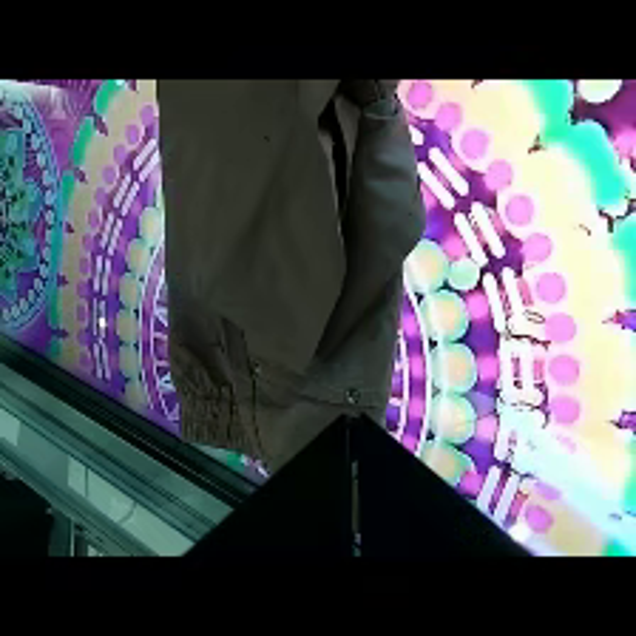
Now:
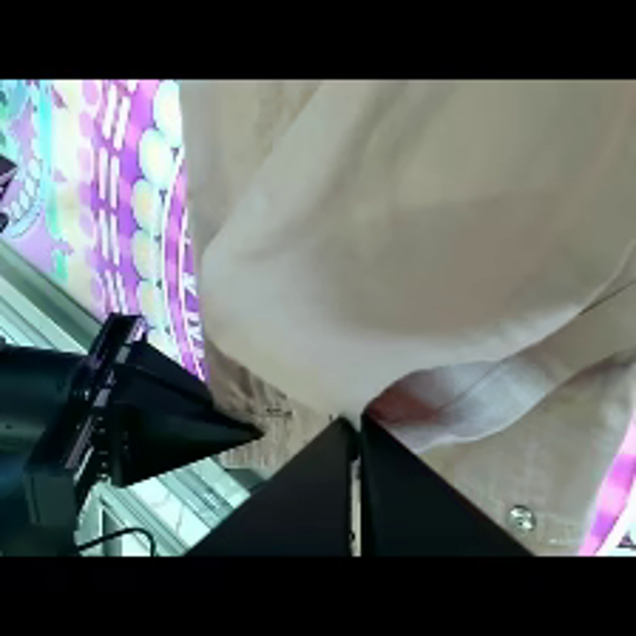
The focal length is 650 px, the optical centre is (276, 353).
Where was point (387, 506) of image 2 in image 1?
on the gripper
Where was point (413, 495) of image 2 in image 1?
on the gripper
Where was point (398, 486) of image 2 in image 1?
on the gripper
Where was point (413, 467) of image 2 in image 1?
on the gripper
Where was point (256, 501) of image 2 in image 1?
on the gripper
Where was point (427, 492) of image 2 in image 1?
on the gripper
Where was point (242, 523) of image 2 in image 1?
on the gripper
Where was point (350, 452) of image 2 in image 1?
on the gripper
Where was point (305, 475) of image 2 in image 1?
on the gripper
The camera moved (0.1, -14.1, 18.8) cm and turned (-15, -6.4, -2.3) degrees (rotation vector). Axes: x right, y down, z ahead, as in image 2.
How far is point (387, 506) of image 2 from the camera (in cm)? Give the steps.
Same point in image 1: it moves with the camera, so can't triangulate
Estimated depth ~ 11.4 cm
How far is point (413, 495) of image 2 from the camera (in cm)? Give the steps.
Same point in image 1: it moves with the camera, so can't triangulate
Estimated depth ~ 11.7 cm
